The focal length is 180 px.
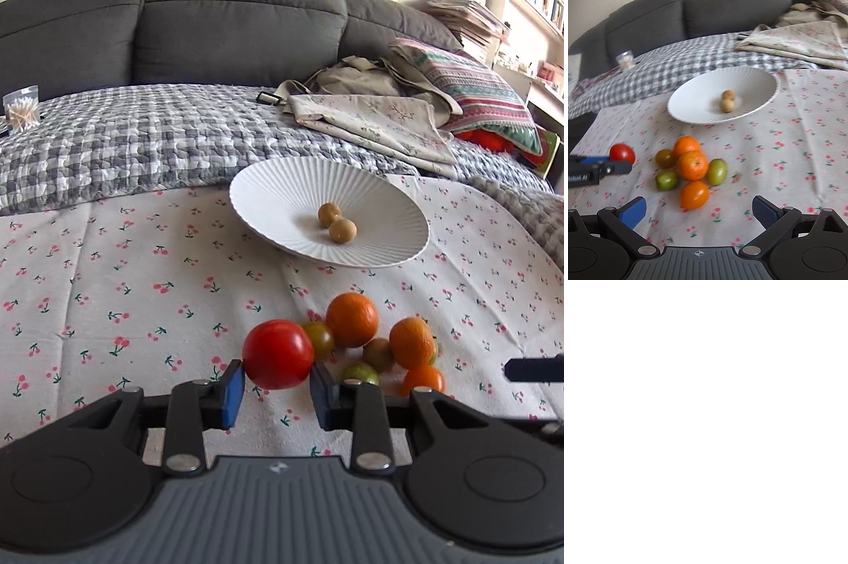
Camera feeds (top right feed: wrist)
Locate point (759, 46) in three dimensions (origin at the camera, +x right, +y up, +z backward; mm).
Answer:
(137, 251, -418)

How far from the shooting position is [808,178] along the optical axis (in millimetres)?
190

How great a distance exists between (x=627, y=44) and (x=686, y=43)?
0.463m

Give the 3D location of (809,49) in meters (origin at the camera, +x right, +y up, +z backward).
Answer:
(0.274, 0.251, -0.383)

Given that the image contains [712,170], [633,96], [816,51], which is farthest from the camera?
[633,96]

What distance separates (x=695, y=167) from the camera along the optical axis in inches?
8.05

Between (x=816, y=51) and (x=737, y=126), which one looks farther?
(x=816, y=51)

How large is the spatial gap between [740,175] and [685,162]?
7.4 cm

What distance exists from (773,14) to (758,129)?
28.53 inches

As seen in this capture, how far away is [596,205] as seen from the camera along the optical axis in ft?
0.821

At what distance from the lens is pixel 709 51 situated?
50.1 cm

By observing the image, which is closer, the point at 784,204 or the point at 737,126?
the point at 784,204

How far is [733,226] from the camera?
0.175 m

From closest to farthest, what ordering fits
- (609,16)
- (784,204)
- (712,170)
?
1. (784,204)
2. (712,170)
3. (609,16)

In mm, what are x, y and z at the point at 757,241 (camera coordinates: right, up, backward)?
(20, -39, -59)

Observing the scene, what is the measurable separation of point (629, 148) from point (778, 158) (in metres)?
0.205

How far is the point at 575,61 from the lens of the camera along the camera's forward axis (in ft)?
3.231

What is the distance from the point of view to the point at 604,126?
0.471 metres

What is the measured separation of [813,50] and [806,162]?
1.124 ft

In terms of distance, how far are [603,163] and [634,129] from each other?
0.757 feet

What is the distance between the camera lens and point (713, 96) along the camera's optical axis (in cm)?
38.6

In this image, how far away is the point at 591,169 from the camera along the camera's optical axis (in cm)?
14.6

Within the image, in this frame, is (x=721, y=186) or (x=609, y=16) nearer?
(x=721, y=186)
